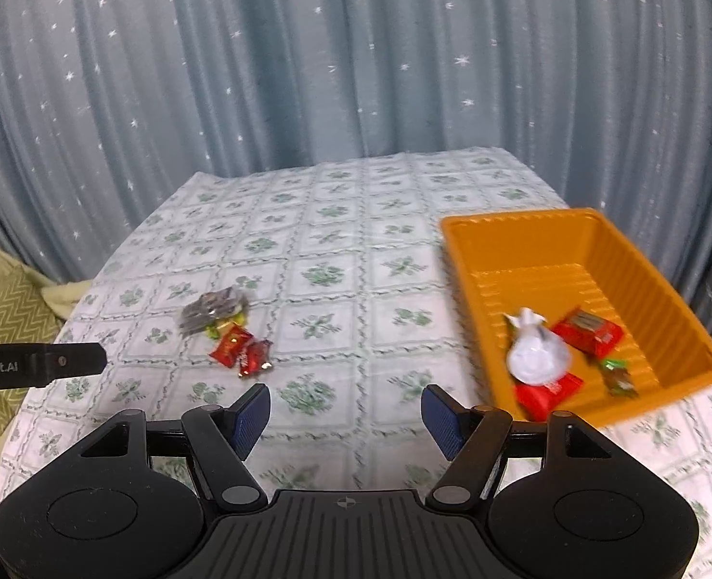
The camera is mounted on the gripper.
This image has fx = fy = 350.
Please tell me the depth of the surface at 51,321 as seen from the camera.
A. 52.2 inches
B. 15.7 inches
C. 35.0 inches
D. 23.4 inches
C. 35.0 inches
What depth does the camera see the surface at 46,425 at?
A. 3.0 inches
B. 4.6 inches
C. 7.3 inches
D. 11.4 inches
D. 11.4 inches
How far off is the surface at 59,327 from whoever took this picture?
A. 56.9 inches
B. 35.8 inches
B. 35.8 inches
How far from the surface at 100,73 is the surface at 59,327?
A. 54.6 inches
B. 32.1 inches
B. 32.1 inches
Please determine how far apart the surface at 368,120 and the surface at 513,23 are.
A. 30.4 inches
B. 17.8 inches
B. 17.8 inches
